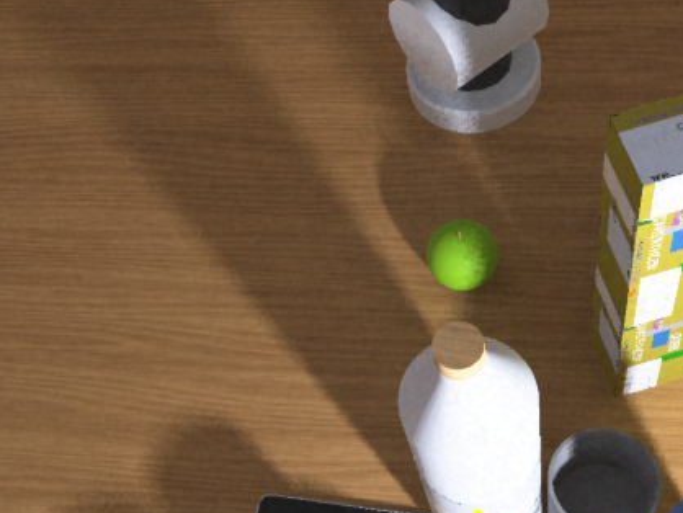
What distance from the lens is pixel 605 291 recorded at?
779 mm

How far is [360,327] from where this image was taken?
943 mm

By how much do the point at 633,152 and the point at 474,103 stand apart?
41.1 cm

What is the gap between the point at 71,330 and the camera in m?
0.995

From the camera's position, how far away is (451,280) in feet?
2.980

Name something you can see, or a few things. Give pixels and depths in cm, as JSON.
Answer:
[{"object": "mug", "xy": [600, 499], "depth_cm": 82.4}]

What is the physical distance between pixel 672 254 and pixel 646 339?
4.95 inches

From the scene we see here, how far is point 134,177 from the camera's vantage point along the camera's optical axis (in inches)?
42.42

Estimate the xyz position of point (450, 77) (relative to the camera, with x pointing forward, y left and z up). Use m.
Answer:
(0.956, -0.102, 0.169)

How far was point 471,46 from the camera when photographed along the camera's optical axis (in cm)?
92.9

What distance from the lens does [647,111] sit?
0.619m

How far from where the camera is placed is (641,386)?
86.0 centimetres

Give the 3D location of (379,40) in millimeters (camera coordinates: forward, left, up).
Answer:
(1115, -42, 238)

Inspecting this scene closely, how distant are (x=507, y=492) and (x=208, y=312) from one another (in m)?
0.395
